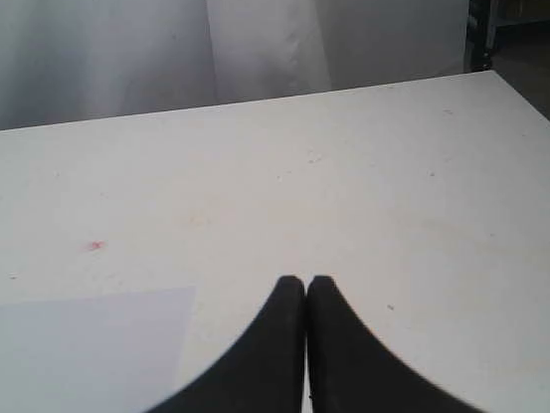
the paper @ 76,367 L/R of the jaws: Left.
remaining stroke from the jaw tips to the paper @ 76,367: 17.2 centimeters.
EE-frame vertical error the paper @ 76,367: Down: 14.5 centimeters.
